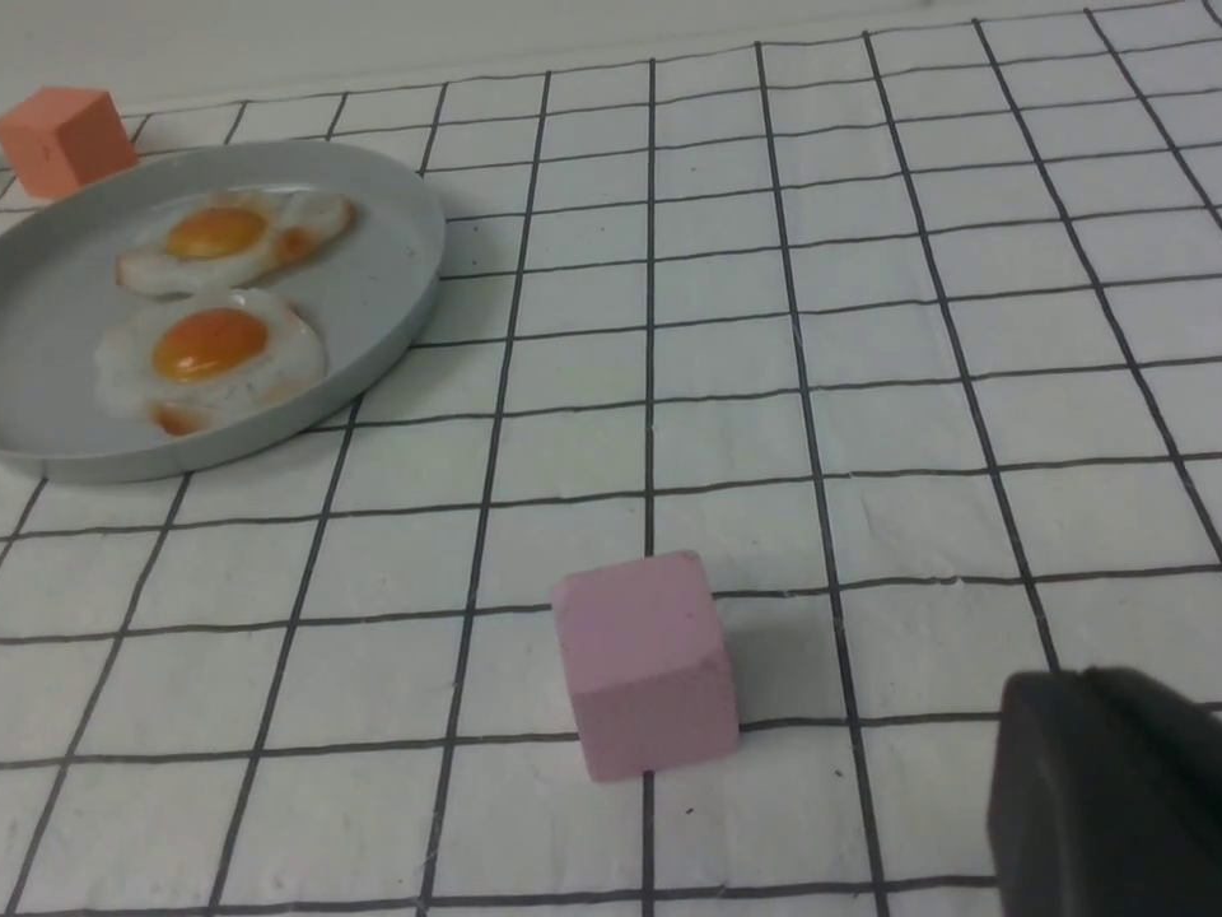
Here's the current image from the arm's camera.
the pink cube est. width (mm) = 35
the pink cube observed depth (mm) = 243
